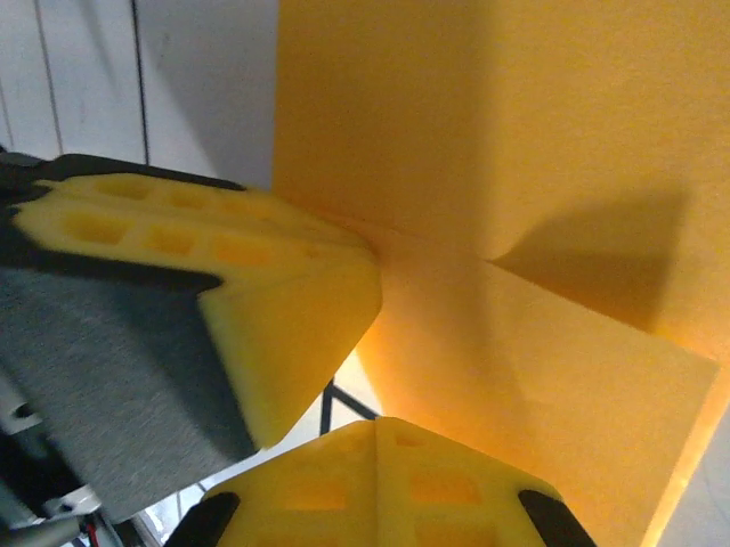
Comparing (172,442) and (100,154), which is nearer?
(172,442)

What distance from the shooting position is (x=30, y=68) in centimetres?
23.0

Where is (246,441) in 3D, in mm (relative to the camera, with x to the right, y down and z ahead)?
(-21, 29, 80)

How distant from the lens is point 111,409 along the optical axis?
0.231 feet

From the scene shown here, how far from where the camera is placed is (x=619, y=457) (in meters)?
0.072

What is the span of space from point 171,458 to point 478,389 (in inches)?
2.27

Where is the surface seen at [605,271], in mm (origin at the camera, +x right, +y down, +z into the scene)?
(36, -1, 67)

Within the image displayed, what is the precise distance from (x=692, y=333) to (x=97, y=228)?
0.094m

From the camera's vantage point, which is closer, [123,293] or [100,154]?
[123,293]

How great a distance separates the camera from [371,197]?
9.5 cm

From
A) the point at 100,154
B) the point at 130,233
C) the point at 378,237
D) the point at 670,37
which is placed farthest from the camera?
the point at 100,154

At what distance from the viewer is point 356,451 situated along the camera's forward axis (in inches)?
2.97

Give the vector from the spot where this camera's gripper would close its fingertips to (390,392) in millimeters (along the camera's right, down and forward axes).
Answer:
(4, -8, 12)

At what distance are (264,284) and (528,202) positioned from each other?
0.146 ft

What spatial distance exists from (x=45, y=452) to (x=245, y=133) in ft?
0.280

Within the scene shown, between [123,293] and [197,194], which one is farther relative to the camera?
[197,194]

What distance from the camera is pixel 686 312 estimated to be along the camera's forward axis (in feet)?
0.202

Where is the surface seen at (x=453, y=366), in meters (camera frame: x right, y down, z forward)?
(0.018, 0.018, 0.091)

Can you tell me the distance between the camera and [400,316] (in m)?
0.097

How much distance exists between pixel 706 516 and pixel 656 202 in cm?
4.7

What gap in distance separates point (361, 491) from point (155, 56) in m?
0.144

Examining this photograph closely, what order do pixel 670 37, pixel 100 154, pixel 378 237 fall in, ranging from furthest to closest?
pixel 100 154 > pixel 378 237 > pixel 670 37

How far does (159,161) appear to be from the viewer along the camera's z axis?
157mm

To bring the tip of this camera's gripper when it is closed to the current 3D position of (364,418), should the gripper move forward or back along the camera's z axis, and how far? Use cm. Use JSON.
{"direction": "forward", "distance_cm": 2.1}

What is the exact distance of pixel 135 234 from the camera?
0.248ft

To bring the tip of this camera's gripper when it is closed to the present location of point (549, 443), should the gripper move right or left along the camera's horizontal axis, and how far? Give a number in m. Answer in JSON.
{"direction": "right", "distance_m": 0.031}

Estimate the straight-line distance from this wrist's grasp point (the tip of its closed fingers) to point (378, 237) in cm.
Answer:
4.3
